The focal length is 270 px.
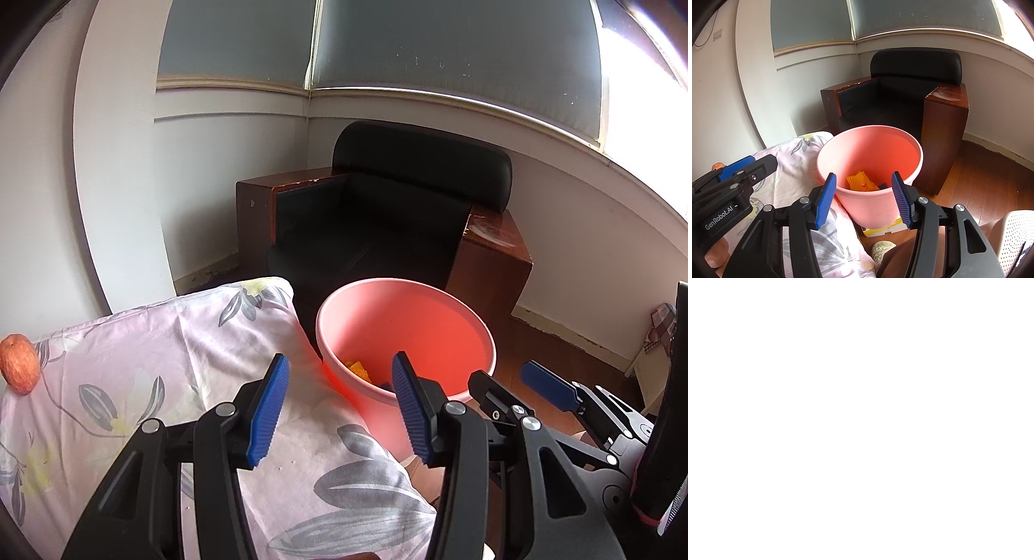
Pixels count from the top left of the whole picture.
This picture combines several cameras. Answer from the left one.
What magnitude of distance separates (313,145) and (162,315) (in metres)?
1.47

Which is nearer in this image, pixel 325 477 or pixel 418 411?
pixel 418 411

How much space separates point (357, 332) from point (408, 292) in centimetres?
10.3

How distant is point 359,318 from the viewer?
0.40 m

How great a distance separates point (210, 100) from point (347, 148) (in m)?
0.67

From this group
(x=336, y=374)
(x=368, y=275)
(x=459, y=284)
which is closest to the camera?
(x=336, y=374)

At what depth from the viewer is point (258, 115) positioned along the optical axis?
105.8 cm

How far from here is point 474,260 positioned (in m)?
0.53

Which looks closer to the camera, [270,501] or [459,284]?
[270,501]

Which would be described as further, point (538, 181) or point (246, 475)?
point (538, 181)

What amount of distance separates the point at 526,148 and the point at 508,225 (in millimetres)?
473

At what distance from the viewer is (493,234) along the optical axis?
0.59m

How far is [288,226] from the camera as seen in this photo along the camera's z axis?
0.87 meters

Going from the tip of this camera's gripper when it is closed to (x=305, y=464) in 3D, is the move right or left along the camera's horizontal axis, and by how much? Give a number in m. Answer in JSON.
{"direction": "left", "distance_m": 0.031}

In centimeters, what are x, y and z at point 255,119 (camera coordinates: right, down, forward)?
(-42.8, -86.0, 105.8)

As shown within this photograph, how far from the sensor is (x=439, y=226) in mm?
948

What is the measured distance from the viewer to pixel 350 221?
3.533 feet

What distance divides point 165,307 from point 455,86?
52.98 inches

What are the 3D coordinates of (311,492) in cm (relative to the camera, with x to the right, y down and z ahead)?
(-2.5, 16.4, 17.2)

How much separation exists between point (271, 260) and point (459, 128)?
3.244 feet

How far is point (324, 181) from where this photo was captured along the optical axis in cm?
94.9

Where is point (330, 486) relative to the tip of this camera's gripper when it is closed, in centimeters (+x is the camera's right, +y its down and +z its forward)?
(-0.9, 12.6, 4.6)

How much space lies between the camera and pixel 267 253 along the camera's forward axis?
843 millimetres

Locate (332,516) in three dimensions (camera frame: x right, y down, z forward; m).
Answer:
(-0.007, 0.175, 0.154)

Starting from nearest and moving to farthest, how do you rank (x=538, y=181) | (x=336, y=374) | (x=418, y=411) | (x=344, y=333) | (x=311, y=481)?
(x=418, y=411) < (x=311, y=481) < (x=336, y=374) < (x=344, y=333) < (x=538, y=181)

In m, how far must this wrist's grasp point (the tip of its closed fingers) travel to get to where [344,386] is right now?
0.13

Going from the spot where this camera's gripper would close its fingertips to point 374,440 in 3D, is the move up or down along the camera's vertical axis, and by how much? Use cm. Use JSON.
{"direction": "down", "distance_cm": 9.9}
